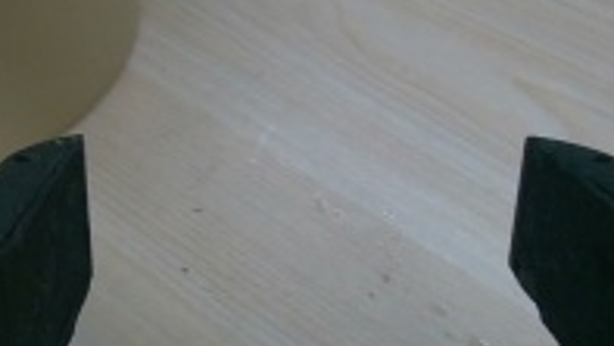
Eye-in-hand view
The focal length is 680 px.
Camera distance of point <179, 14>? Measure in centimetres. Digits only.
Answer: 24.2
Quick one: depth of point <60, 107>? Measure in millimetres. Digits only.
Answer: 204
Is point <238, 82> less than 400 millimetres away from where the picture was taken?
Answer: Yes
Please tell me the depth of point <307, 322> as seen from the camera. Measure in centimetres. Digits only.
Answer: 18.5
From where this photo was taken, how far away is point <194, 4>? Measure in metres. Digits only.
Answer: 0.244
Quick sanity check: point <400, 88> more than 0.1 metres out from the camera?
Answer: Yes
